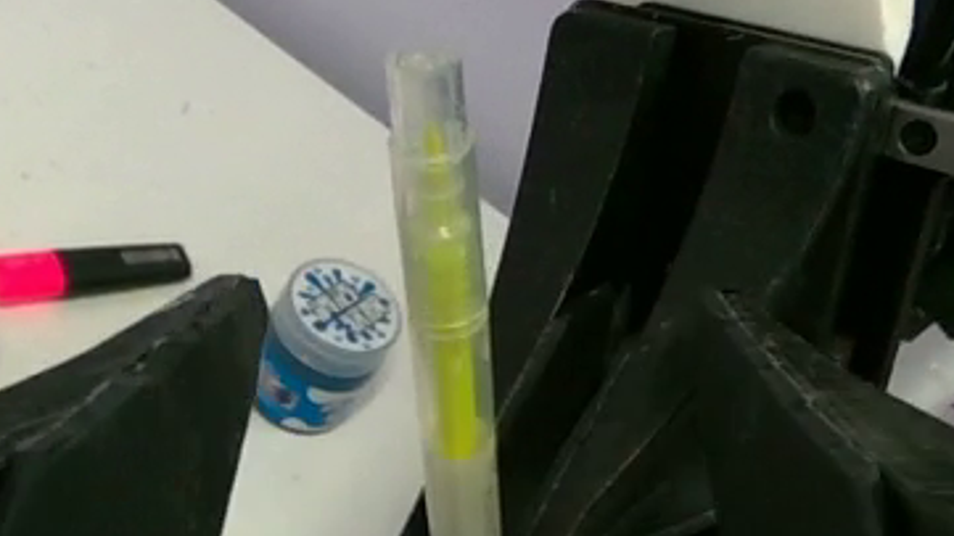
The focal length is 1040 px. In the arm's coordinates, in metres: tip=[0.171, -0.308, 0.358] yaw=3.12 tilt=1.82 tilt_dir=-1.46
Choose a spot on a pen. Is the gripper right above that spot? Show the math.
Pen: at (434, 157)
Going straight down, the gripper lands: below the image
Offset right in the image ≈ -0.020 m
Offset up in the image ≈ -0.016 m (measured parallel to the ground, though from here the point appears above the landing spot)
Image right, in the arm's axes = (cos(yaw), sin(yaw)) = (cos(3.12), sin(3.12)) = (-1.000, 0.022)
Image up, in the arm's axes = (-sin(yaw), cos(yaw)) = (-0.022, -1.000)
Move = offset right · image right + offset up · image up = -0.020 · (-1.000, 0.022) + (-0.016) · (-0.022, -1.000) = (0.020, 0.016) m
Target = tip + move = (0.171, -0.308) + (0.020, 0.016) = (0.191, -0.292) m
Length of the move = √(0.020² + 0.016²) = 0.026 m
Lined up (within 0.02 m)? 0.026 ≥ 0.02, so no
